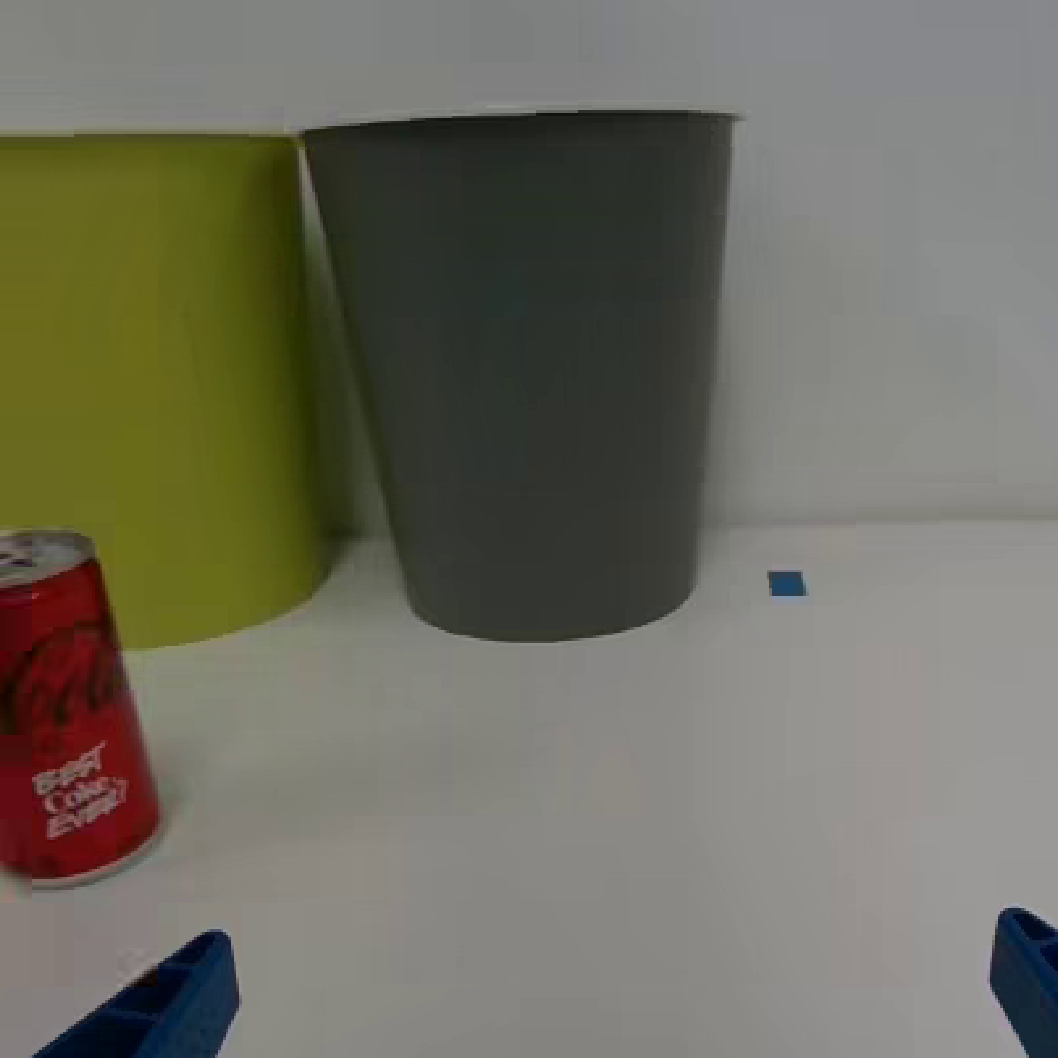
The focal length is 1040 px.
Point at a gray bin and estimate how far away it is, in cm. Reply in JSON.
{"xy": [534, 350], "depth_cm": 43.4}
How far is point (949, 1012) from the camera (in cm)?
27.1
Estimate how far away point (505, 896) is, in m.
0.322
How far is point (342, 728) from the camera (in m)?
0.428
